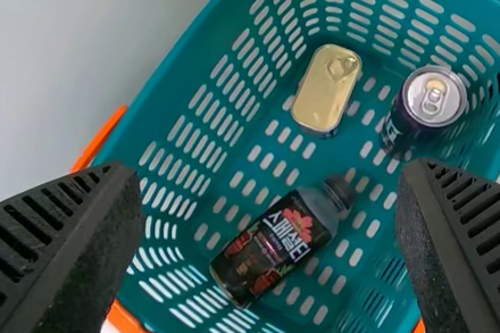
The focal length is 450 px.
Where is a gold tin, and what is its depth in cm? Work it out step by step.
Location: (327, 90)
Endpoints: (307, 129), (344, 47)
Apparent span = sqrt((344 - 307)^2 + (129 - 47)^2) = 90 px
True span: about 10.4 cm
Depth = focal length * true span / apparent span = 450 * 10.4 / 90 = 52.0 cm
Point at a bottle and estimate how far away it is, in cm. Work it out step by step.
Location: (278, 242)
Endpoints: (222, 288), (347, 184)
Apparent span = sqrt((347 - 222)^2 + (288 - 184)^2) = 163 px
True span: about 16.2 cm
Depth = focal length * true span / apparent span = 450 * 16.2 / 163 = 44.7 cm
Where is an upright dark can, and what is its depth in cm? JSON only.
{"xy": [435, 99], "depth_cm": 37.8}
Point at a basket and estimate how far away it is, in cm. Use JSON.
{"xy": [182, 53], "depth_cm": 34.9}
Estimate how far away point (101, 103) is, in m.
0.449
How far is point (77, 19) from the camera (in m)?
0.377
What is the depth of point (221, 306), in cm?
43.1
